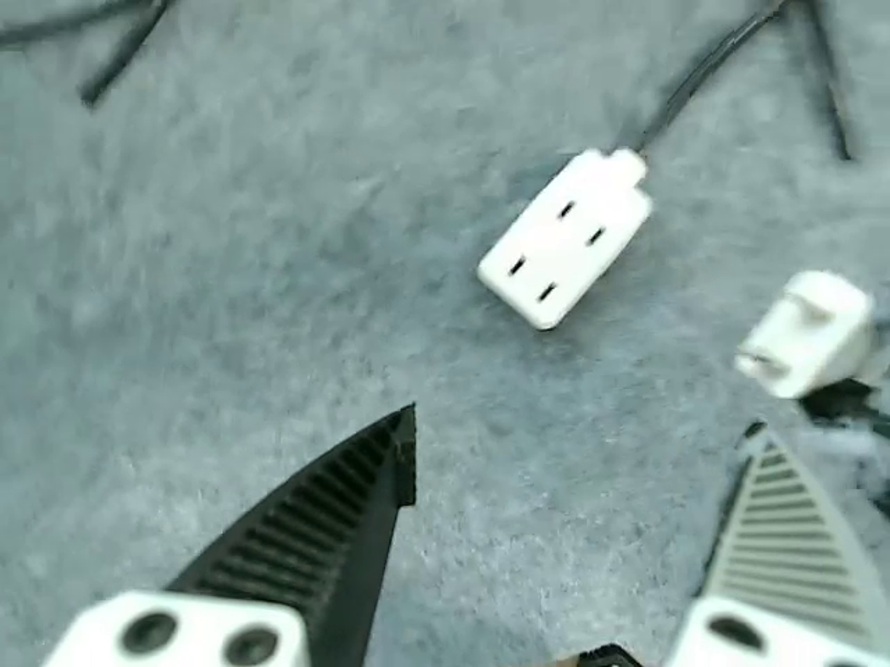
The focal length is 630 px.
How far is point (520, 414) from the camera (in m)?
0.213
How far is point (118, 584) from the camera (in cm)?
23.8
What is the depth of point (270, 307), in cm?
21.5
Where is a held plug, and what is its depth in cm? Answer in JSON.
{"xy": [810, 335], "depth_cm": 12.4}
